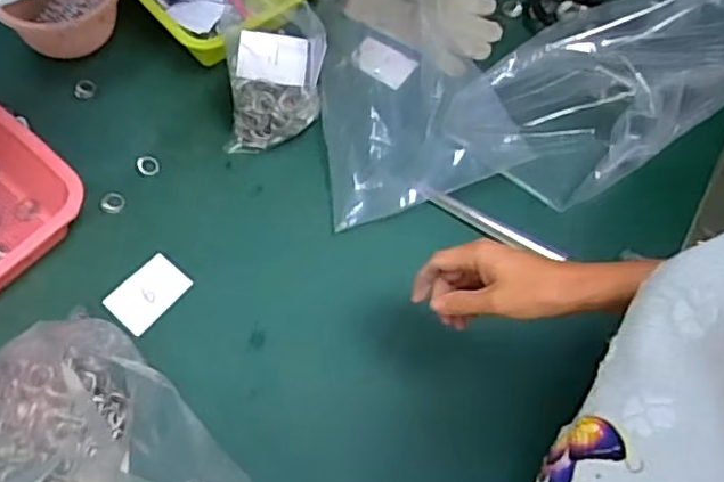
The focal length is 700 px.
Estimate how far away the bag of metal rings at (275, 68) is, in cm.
77.0
